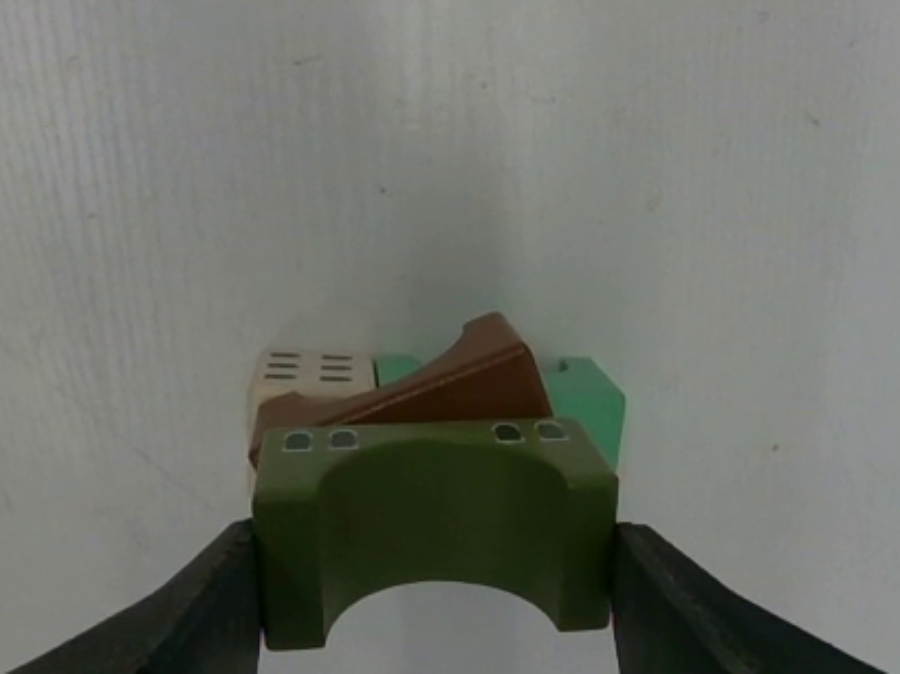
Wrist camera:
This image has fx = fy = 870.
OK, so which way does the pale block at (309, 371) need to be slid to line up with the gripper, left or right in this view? right
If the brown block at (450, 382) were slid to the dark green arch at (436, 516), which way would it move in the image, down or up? down
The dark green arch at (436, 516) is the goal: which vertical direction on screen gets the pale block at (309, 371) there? down
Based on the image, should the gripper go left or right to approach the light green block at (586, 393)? right
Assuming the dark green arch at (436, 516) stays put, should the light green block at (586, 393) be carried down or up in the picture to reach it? down
